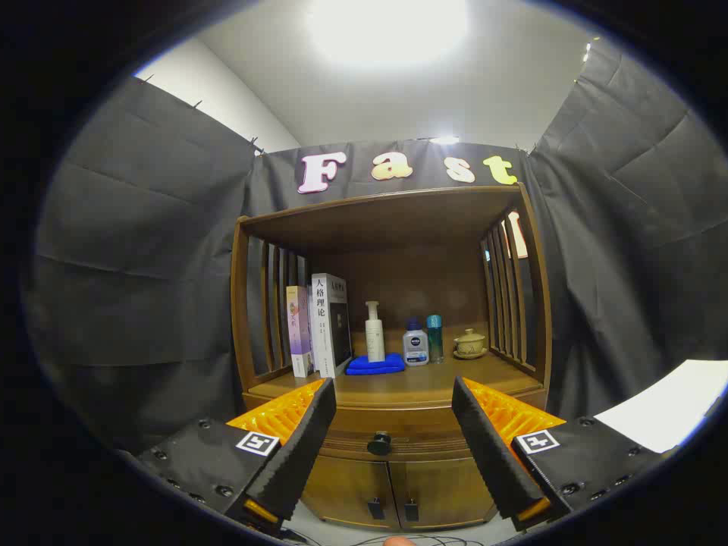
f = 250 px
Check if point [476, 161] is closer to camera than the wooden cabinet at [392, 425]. no
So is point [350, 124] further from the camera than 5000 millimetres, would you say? no
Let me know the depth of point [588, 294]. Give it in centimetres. 75.7 centimetres
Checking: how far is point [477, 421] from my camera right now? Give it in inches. 3.4 inches
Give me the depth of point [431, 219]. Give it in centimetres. 51.3 centimetres
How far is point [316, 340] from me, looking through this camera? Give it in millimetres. 525 millimetres
